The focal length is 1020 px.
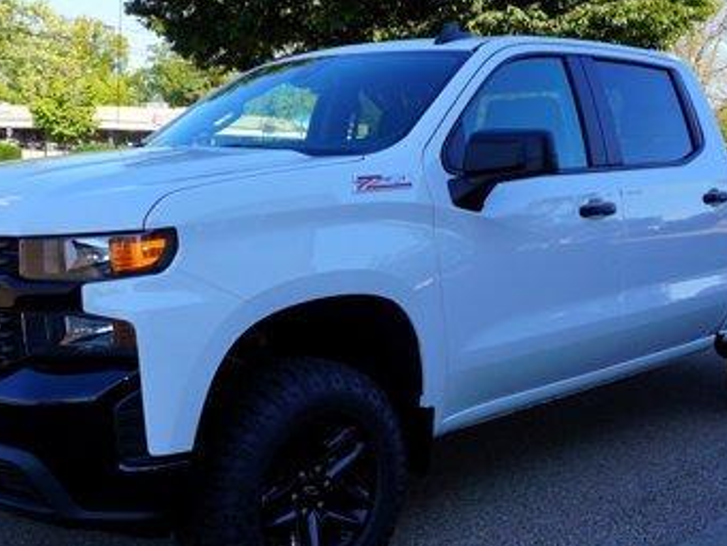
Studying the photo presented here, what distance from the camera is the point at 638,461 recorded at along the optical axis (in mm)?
4975

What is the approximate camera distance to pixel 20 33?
2096 inches

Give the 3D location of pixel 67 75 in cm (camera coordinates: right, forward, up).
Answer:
(-1659, 5669, 1103)

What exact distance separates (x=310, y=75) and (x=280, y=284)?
5.25 feet

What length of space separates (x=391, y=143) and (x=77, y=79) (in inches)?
2415

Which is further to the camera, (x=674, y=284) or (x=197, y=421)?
(x=674, y=284)

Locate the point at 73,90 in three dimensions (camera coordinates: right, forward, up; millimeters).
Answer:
(-17774, 62074, 11165)

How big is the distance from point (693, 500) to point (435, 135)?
202 centimetres

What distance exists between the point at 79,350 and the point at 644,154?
298 centimetres

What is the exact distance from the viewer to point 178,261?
286cm

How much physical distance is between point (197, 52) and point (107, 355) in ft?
50.2

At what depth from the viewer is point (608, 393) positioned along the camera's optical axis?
636 cm

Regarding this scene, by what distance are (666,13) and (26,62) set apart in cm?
4529

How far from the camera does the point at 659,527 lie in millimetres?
4091

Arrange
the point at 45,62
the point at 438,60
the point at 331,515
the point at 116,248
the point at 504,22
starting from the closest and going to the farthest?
1. the point at 116,248
2. the point at 331,515
3. the point at 438,60
4. the point at 504,22
5. the point at 45,62

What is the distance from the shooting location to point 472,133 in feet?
12.6

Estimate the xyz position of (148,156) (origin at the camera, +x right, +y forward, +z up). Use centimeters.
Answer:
(-79, 372, 43)

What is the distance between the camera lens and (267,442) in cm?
306

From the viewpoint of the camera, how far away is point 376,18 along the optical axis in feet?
48.0

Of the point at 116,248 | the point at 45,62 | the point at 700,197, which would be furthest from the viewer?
the point at 45,62

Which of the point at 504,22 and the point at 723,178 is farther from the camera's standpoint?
the point at 504,22

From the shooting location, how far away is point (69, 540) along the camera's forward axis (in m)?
4.01
